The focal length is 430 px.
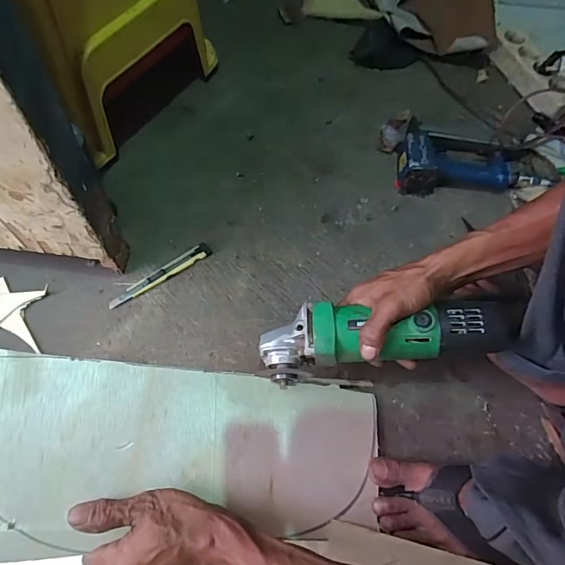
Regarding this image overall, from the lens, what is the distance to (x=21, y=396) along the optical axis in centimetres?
34.4

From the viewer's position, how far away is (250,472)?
1.426 feet

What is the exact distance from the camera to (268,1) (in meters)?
0.92

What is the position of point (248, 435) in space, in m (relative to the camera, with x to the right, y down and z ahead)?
(-0.036, 0.163, 0.447)

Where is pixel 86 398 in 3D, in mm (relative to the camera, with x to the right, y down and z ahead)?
(-178, 106, 369)

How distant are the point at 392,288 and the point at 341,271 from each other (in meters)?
0.19

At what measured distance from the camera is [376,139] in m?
0.76

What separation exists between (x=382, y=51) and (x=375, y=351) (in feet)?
2.18

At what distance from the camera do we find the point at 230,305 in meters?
0.59

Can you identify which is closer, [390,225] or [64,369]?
[64,369]

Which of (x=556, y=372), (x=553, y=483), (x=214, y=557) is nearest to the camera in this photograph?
(x=214, y=557)

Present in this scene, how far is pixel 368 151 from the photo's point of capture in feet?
2.47

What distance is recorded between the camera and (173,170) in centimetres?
67.5

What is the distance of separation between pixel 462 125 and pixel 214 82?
0.44m

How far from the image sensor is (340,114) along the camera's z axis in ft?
2.54

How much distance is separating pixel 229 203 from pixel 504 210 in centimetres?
43.9

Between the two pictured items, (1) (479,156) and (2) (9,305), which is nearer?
(2) (9,305)

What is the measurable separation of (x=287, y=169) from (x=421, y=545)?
547 mm

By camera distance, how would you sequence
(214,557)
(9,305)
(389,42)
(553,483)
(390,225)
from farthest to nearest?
1. (389,42)
2. (390,225)
3. (9,305)
4. (553,483)
5. (214,557)

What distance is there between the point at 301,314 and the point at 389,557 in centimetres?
27.0

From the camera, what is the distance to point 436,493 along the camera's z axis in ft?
1.54

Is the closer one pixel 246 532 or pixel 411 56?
pixel 246 532

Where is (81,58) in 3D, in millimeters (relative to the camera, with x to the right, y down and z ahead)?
(-259, -288, 541)
